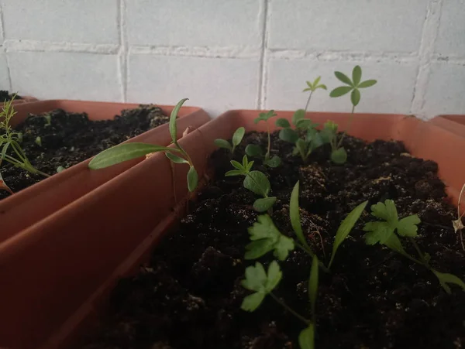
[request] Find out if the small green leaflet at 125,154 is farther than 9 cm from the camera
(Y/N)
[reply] Y
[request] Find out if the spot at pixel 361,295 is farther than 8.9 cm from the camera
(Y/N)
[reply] Y
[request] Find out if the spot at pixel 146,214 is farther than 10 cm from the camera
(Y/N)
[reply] Y
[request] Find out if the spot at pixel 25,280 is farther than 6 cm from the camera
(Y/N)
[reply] Y
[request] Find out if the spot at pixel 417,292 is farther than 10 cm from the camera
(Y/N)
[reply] Y
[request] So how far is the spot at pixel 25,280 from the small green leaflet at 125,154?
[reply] Approximately 5.9 cm
